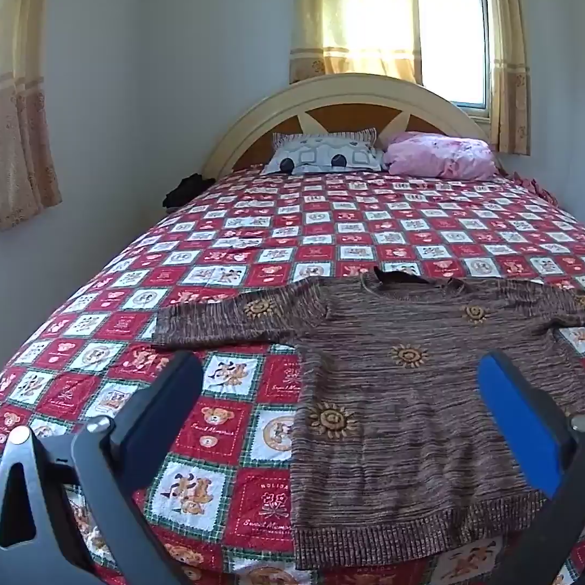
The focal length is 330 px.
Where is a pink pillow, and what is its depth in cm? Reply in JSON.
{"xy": [412, 152], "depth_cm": 156.4}
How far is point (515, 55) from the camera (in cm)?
156.2
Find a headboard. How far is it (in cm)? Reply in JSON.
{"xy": [337, 101], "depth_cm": 177.3}
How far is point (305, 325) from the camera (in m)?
0.519
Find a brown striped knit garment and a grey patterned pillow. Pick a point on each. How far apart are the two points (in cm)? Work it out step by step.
Brown striped knit garment: pixel (403, 466), depth ≈ 28.7 cm
Grey patterned pillow: pixel (310, 154), depth ≈ 164.2 cm
Gap in the image plane ≈ 77.7 cm
Depth gap = 164.2 - 28.7 = 135.5 cm
Straight-line distance = sqrt(gap in the image plane^2 + depth gap^2) = sqrt(77.7^2 + 135.5^2) = 156.2 cm
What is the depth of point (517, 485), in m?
0.237
